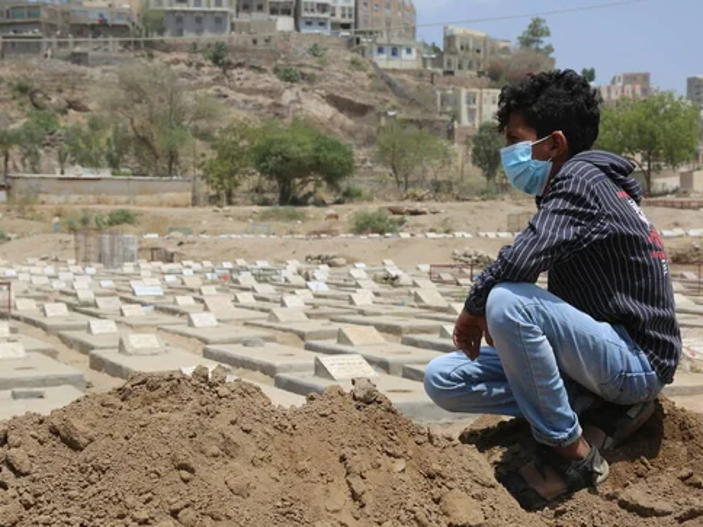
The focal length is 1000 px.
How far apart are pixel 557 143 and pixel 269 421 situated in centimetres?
134

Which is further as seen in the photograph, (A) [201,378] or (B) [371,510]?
(A) [201,378]

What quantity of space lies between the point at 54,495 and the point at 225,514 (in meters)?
0.50

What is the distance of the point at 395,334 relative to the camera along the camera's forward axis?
9772mm

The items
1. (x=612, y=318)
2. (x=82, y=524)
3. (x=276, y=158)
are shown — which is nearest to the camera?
(x=82, y=524)

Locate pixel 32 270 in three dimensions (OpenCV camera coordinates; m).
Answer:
(-6.25, 0.14, 19.52)

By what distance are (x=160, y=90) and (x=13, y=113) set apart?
2041 centimetres

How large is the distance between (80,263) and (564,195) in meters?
21.6

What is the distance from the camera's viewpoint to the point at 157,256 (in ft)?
89.6

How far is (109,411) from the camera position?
3.24 metres

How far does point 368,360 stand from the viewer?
7396 mm

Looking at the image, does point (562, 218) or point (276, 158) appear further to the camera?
point (276, 158)

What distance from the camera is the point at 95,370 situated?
26.4 ft

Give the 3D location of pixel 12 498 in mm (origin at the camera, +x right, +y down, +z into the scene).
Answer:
(-953, 662, 2797)

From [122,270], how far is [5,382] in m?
13.9

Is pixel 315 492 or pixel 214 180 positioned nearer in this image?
pixel 315 492

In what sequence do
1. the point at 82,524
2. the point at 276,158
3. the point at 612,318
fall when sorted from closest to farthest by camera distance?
the point at 82,524, the point at 612,318, the point at 276,158

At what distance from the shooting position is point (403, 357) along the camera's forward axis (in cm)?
739

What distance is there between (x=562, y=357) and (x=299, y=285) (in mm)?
13299

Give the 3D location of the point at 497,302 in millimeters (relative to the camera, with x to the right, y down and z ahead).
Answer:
(448, 120, 3059)

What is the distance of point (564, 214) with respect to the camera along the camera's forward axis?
10.1 feet

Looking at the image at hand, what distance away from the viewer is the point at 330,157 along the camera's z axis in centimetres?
4555

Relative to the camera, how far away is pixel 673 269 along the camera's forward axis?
22.4 m
